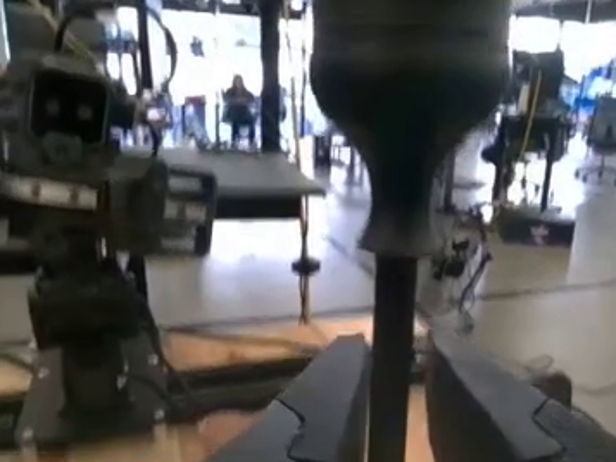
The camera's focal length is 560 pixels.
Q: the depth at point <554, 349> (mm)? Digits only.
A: 2484
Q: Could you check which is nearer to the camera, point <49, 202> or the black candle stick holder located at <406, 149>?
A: black candle stick holder located at <406, 149>
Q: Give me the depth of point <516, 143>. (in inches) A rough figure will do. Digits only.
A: 170
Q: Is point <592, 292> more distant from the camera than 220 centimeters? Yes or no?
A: yes
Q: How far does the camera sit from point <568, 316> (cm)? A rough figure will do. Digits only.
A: 282
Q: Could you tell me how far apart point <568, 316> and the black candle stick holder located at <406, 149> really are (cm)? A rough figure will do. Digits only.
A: 309
